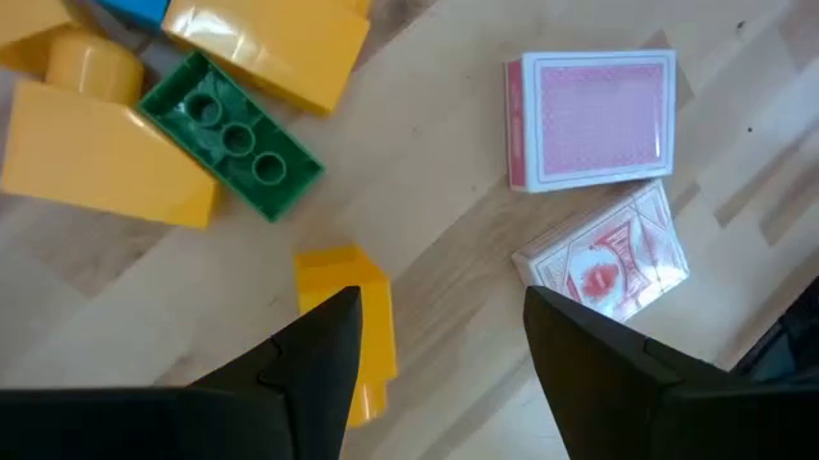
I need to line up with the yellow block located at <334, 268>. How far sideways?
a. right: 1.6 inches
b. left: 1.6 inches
b
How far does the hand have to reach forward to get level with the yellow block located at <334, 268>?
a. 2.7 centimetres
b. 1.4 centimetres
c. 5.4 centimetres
c
